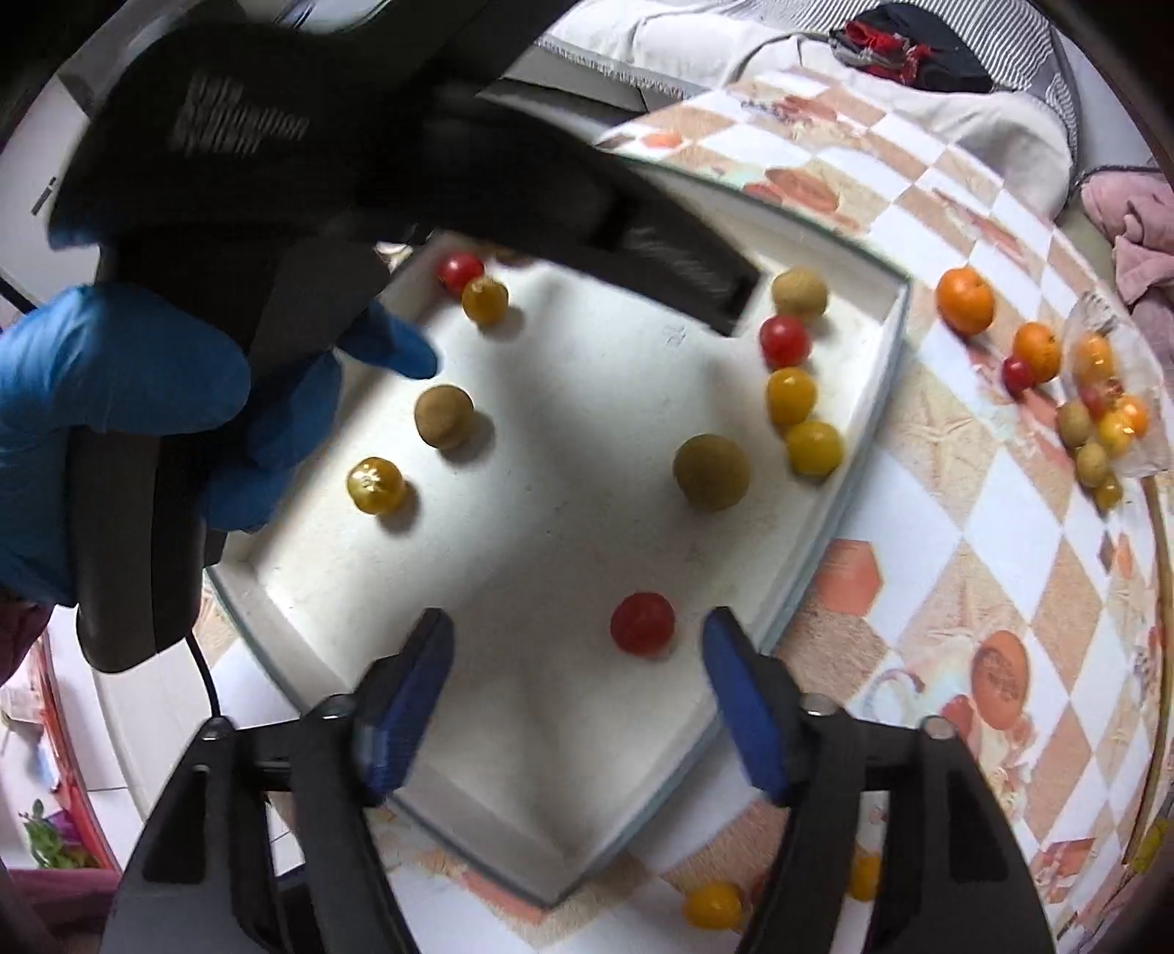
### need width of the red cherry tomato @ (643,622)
0.9 inches

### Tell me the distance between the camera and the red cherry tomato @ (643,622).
5.6 inches

